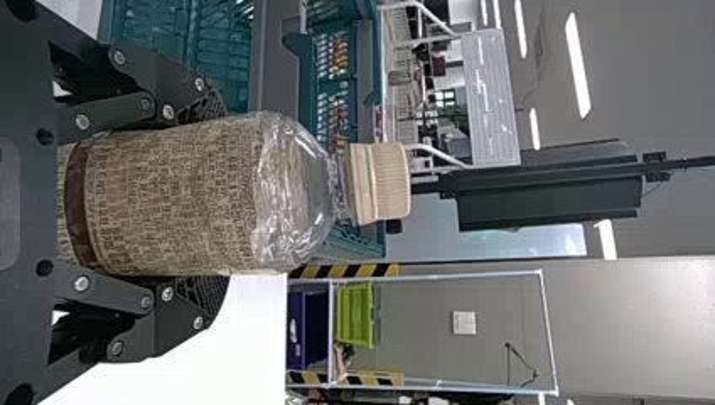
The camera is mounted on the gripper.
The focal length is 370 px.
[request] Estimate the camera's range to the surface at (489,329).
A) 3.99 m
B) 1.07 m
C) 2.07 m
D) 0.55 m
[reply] C)
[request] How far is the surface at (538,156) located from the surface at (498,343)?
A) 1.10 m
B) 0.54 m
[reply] A)
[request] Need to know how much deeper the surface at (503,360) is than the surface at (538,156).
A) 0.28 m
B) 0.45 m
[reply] B)
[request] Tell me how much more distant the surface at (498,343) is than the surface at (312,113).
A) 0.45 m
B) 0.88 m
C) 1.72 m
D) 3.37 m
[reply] C)
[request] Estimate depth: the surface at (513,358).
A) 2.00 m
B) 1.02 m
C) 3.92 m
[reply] A)
